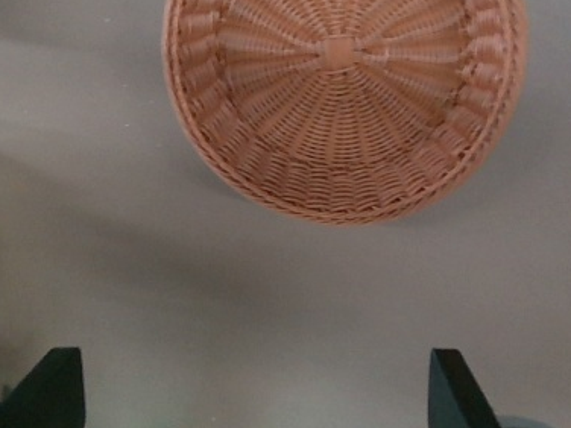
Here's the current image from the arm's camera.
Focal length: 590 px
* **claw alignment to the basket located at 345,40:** Right: 2 inches, then up: 4 inches.
